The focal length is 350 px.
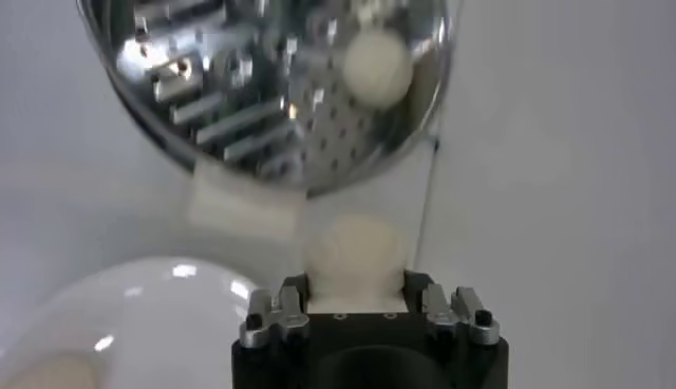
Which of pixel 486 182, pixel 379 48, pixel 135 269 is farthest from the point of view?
pixel 486 182

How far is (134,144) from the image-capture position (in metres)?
0.409

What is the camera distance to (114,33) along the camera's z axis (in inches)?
10.88

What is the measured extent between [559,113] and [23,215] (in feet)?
2.828

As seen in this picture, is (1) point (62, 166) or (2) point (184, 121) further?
(1) point (62, 166)

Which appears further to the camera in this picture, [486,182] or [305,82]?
[486,182]

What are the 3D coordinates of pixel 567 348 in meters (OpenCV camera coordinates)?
(0.427, 0.277, 0.648)

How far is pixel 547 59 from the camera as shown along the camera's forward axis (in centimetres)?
69.2

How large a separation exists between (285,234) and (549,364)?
614mm

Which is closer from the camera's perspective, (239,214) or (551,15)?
(239,214)

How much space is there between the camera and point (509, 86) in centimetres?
64.8

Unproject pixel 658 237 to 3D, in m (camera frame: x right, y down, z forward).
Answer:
(0.711, 0.081, 0.770)

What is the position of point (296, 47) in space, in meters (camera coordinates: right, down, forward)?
(-0.044, -0.150, 0.340)

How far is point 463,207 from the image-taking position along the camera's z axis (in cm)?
58.6

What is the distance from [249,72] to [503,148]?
19.34 inches

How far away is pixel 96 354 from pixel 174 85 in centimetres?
30.2

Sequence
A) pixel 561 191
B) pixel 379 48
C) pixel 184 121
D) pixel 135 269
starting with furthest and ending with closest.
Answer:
1. pixel 561 191
2. pixel 135 269
3. pixel 379 48
4. pixel 184 121

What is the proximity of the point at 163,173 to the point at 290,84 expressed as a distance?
202 millimetres

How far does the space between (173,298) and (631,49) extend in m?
1.033

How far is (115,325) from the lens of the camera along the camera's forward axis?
1.247 feet

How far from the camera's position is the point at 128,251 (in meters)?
0.397

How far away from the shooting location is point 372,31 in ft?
1.114

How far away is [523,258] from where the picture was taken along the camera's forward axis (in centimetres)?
62.6
